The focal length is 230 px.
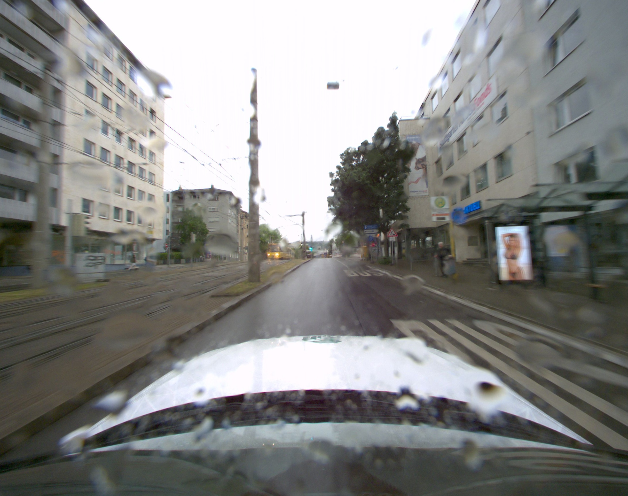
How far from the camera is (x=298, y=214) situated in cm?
3797

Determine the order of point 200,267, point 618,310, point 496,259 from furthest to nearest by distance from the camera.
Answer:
1. point 200,267
2. point 496,259
3. point 618,310

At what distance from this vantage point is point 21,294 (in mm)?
8626

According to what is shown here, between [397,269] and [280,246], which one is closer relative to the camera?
[397,269]

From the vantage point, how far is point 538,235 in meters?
7.25

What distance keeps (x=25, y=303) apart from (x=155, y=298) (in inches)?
154

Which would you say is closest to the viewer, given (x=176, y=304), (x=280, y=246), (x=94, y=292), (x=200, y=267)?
(x=176, y=304)

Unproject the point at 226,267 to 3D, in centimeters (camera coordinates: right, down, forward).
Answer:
(-823, 182, 2110)

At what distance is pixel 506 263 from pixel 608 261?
699 cm

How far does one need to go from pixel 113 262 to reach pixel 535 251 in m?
19.4

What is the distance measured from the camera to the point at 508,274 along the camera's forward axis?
7320 mm

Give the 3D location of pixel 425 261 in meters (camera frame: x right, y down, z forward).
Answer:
(9.51, 1.27, 20.82)

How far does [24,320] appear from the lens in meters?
5.31

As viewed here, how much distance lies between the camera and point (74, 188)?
2050 centimetres

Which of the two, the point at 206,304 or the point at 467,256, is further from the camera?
the point at 467,256

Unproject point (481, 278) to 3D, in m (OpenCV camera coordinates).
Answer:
(6.57, 1.26, 9.46)

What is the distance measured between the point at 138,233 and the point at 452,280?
3222 cm

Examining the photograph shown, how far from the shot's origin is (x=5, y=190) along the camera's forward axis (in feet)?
53.2

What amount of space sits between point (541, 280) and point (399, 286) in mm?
5228

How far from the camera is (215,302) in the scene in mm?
6254

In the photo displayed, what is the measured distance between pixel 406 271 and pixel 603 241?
8268mm

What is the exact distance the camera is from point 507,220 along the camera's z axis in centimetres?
733

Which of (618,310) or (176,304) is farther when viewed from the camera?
(176,304)
